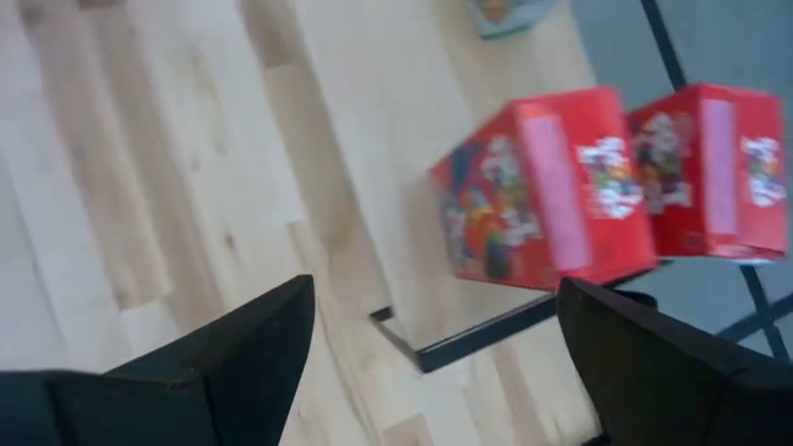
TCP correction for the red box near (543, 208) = 0.041m to the right, 0.011m up
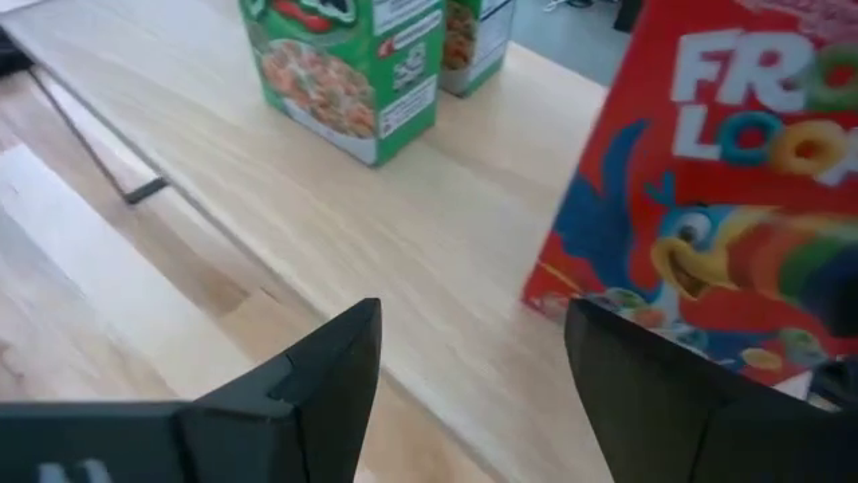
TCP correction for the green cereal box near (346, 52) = 0.041m to the left, 0.065m up
